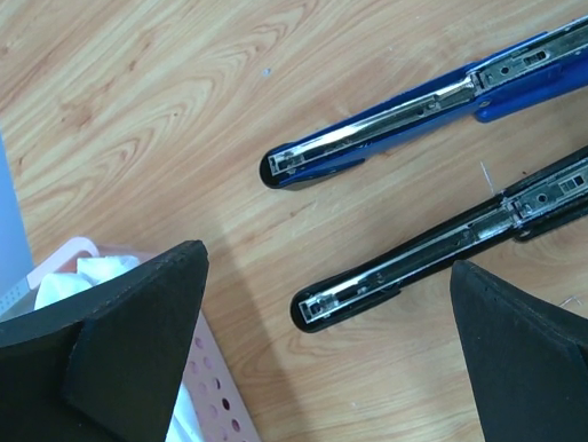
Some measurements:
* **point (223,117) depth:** 35cm.
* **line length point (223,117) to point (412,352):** 22cm.
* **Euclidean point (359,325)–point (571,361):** 22cm.
